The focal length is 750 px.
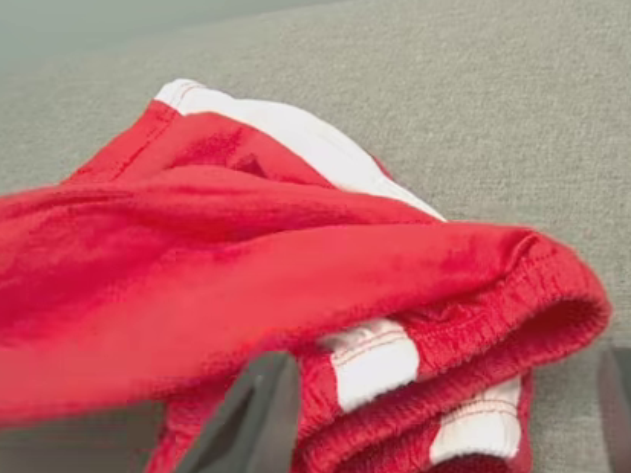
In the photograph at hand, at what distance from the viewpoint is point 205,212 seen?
270mm

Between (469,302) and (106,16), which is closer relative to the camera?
(469,302)

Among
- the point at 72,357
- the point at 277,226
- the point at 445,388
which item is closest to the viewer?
the point at 445,388

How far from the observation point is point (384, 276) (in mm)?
211

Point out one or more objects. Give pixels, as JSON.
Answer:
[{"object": "red shorts", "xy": [132, 283]}]

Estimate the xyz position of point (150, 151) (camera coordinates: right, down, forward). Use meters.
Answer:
(-0.075, -0.038, 0.369)

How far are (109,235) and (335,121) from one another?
0.128 meters

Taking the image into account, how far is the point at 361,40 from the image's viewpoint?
1.382ft

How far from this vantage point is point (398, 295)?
207 millimetres

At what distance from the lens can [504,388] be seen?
0.672 feet

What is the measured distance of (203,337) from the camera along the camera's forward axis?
220 millimetres

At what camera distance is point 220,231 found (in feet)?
0.888

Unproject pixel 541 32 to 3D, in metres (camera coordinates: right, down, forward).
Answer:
(0.108, -0.097, 0.358)

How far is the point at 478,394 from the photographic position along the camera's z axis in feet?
0.660

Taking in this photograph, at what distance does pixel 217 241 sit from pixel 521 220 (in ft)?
0.358

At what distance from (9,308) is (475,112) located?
19.9cm

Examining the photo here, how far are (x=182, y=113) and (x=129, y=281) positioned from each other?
142mm

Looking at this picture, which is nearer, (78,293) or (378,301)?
(378,301)
